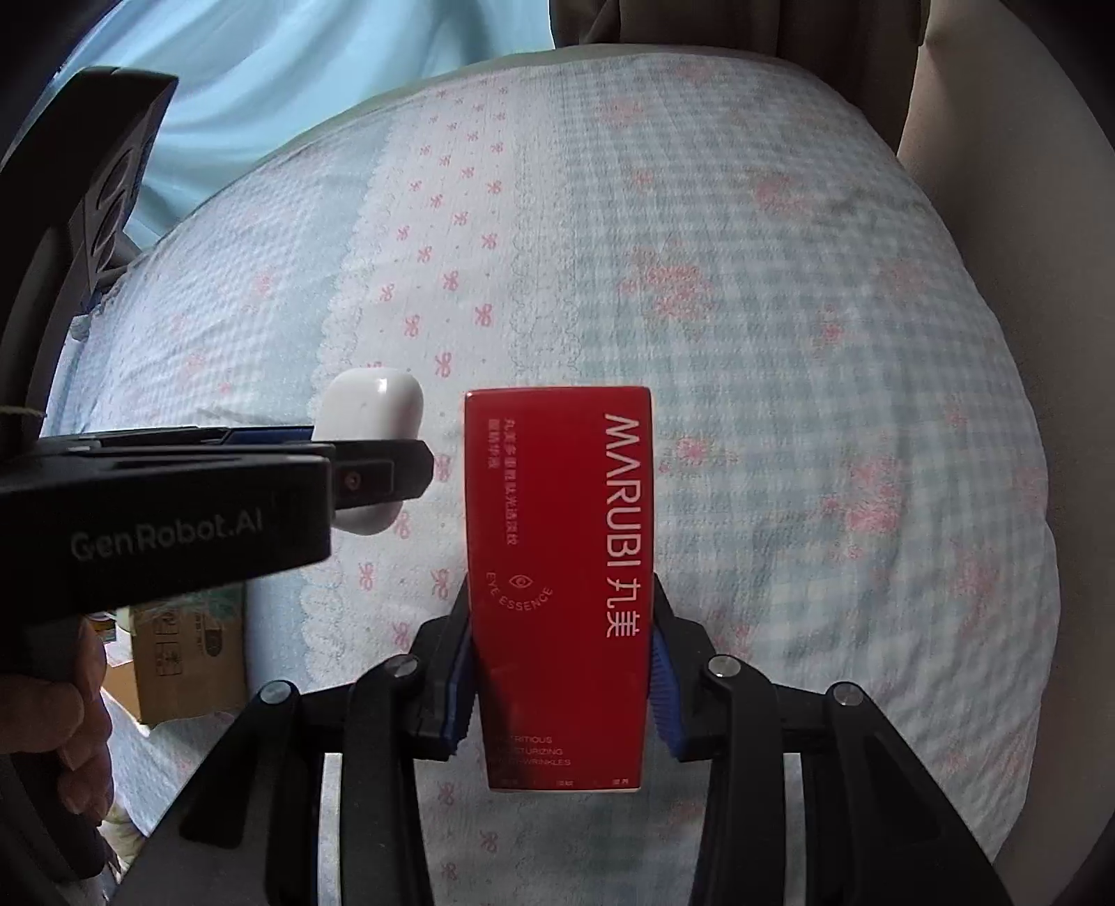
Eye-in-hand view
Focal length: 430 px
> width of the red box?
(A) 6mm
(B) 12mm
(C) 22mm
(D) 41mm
(D) 41mm
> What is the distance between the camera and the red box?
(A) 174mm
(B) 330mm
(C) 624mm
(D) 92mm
(D) 92mm
